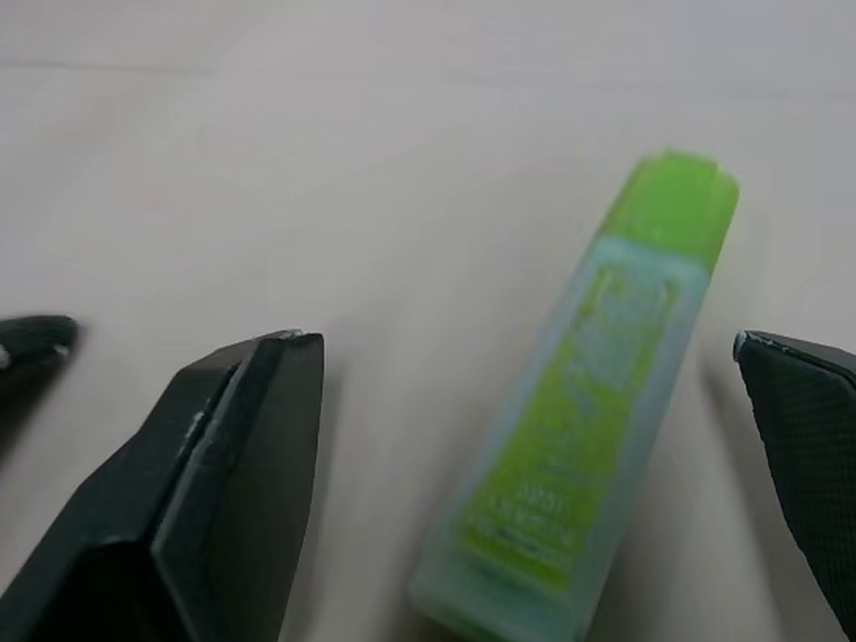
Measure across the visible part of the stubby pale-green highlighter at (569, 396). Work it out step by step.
Actual size ≈ 2.1 cm
Endpoints: (520, 378), (657, 428)
Size in pixels = √((657 - 520)² + (428 - 378)²) = 146 px
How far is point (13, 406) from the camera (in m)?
0.11
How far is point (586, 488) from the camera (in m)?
0.08
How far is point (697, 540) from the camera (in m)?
0.09
